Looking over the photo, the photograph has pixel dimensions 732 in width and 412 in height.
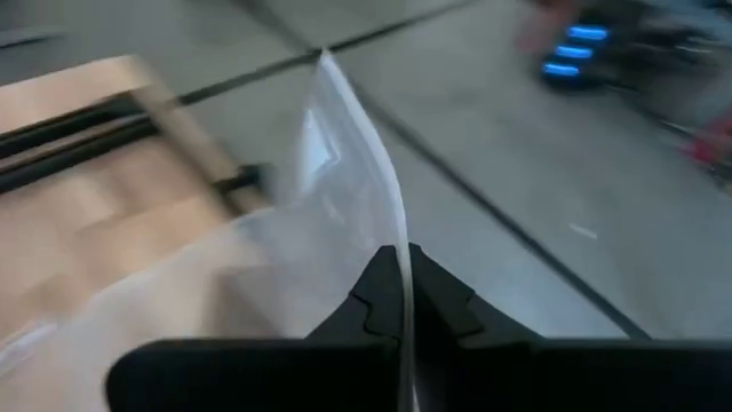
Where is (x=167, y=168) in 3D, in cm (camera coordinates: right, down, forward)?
(-26.7, -4.7, 49.9)

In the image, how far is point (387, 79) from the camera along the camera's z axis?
1.958 m

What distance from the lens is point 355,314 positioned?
66mm

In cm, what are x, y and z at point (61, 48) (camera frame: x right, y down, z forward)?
(-132.8, -67.8, 160.4)

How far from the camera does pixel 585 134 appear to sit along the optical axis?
6.712ft

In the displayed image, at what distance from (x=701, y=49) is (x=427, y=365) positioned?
2.917 meters

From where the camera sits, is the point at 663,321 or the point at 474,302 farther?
the point at 663,321

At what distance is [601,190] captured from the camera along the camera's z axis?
182.9 centimetres

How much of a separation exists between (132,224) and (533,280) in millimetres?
1413

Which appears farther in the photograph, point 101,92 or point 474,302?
point 101,92

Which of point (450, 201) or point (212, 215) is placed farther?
point (450, 201)

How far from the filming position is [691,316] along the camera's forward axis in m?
1.522

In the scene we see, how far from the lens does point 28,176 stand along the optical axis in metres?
0.446

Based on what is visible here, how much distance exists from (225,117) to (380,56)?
0.932 m

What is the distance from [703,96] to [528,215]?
5.061ft

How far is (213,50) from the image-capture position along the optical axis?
182.6cm

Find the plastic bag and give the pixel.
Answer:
(363, 189)

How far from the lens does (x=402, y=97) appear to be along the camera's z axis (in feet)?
6.237
